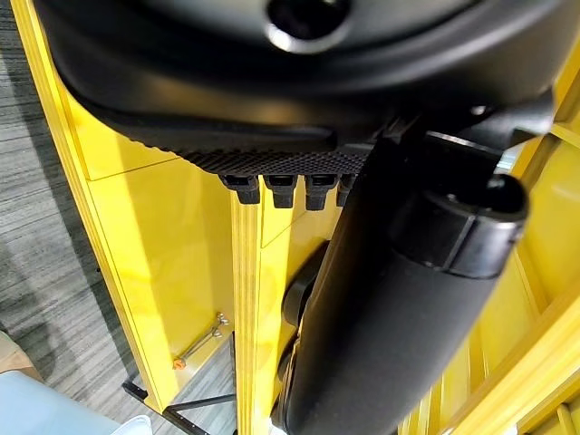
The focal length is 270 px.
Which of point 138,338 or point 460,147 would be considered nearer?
point 460,147

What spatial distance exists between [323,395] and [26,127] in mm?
786

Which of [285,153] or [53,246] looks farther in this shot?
[53,246]

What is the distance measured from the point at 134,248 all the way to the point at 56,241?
19.9 centimetres

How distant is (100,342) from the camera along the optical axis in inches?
33.64

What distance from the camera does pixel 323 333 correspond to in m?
0.071

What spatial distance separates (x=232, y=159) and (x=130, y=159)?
0.619m

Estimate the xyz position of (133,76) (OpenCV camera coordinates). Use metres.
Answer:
(-0.031, -0.028, 0.050)

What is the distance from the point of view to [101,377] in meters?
0.896

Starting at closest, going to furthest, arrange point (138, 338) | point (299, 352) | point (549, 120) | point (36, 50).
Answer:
point (549, 120) < point (299, 352) < point (36, 50) < point (138, 338)

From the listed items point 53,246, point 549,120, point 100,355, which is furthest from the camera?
point 100,355

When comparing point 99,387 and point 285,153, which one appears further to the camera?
point 99,387

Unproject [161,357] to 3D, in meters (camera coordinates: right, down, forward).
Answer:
(-0.436, 0.399, 0.847)

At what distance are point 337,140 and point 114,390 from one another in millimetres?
1266

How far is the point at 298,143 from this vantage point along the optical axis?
64 millimetres

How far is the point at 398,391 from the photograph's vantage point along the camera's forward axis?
69mm

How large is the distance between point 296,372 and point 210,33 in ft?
0.286

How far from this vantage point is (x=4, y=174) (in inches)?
21.37

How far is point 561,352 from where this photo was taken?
0.937ft

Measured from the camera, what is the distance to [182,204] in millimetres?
740

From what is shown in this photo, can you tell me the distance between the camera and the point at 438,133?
2.12 inches

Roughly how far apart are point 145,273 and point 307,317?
75.0 centimetres

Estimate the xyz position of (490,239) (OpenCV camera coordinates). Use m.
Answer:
(0.034, 0.002, 0.049)
